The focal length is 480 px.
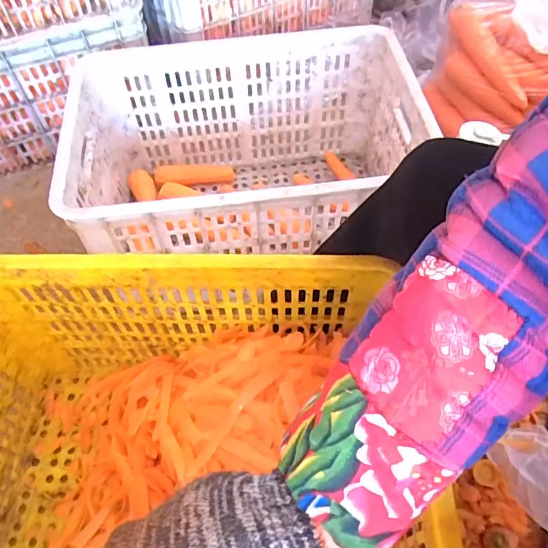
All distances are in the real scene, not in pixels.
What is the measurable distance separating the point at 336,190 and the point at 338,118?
0.398 meters

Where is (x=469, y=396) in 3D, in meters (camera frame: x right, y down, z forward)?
(0.094, 0.059, 0.232)

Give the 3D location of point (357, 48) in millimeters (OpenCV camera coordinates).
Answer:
(142, -386, 825)

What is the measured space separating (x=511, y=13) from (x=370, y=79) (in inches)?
9.45

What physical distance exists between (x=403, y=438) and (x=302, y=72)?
75.8 cm

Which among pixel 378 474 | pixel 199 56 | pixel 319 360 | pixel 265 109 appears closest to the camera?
pixel 378 474

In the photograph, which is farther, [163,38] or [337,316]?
[163,38]

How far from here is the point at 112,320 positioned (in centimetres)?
62.7

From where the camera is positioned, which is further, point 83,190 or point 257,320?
point 83,190

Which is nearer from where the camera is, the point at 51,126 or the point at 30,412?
the point at 30,412

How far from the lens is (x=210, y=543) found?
0.224 meters

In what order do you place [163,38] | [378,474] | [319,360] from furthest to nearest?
[163,38] → [319,360] → [378,474]

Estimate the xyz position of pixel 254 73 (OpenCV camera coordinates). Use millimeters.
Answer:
(-33, -349, 838)

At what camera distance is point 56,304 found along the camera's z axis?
59.2 centimetres

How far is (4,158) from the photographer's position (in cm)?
98.5

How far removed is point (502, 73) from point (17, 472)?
964 millimetres

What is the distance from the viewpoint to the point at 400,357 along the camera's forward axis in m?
0.242

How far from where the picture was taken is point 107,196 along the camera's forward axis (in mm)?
818

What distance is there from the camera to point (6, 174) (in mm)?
1013

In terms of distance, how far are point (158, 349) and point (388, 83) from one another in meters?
0.572

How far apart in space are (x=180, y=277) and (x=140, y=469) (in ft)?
0.879

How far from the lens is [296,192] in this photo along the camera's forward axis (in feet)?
2.011

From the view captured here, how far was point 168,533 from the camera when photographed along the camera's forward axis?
23.3cm
